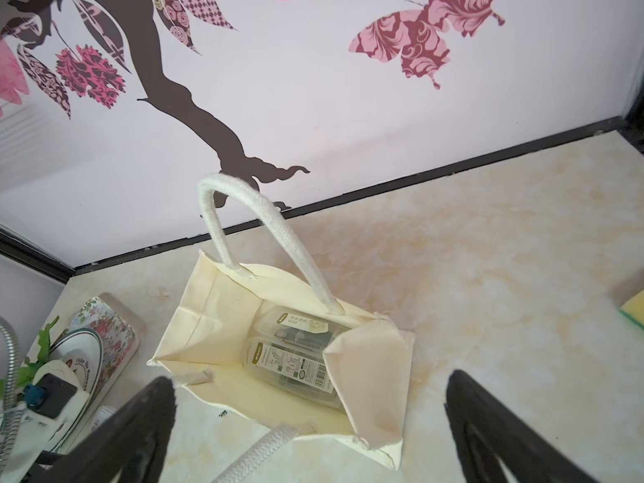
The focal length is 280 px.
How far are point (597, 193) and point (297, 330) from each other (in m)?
0.41

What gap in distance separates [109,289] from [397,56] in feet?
2.26

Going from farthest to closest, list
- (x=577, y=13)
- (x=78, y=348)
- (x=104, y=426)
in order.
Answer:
1. (x=78, y=348)
2. (x=577, y=13)
3. (x=104, y=426)

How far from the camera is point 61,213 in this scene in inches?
22.27

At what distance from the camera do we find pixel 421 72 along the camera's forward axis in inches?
15.22

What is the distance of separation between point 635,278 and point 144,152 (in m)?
0.67

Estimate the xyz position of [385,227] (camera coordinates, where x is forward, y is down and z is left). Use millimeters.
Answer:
(436, -21, -98)

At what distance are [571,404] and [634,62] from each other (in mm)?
416

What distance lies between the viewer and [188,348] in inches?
11.96

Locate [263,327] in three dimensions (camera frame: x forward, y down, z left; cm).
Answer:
(38.6, 11.0, 8.2)

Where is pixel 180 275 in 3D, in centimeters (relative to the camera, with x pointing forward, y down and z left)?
(53.7, 6.1, 27.9)

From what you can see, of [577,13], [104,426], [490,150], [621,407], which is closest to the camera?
[104,426]

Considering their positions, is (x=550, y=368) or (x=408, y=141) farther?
(x=408, y=141)

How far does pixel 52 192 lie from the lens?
522 mm

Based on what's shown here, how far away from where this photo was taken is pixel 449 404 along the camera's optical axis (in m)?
0.10

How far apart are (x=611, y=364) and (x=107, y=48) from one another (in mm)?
652

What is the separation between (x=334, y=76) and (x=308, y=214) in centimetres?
21.2

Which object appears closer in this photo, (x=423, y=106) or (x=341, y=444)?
(x=341, y=444)

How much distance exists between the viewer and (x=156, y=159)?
0.48 metres

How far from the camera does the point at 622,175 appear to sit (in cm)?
35.8

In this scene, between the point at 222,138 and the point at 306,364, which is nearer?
the point at 306,364

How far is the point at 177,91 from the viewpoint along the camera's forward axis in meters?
0.39

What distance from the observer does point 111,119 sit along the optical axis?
1.376 feet
